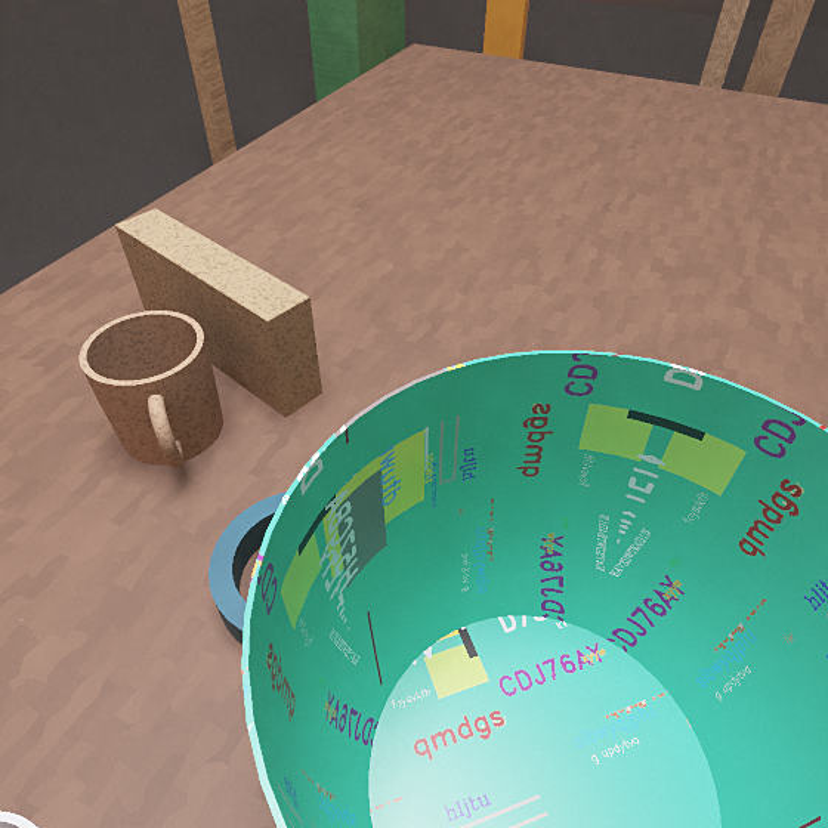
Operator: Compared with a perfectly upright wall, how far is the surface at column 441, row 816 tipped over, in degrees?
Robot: 90
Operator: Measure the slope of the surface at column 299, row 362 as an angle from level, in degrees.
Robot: 90
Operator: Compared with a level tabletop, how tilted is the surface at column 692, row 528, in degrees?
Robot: 84
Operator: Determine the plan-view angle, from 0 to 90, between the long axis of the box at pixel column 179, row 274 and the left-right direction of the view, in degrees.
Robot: 42
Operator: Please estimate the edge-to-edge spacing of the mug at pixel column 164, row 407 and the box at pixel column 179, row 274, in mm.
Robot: 24
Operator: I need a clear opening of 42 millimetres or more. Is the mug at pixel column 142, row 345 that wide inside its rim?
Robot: yep
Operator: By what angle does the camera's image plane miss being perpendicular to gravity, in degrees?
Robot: 45
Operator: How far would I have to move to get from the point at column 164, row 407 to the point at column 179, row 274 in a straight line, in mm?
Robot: 129
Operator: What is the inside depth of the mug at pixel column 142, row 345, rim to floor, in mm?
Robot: 78
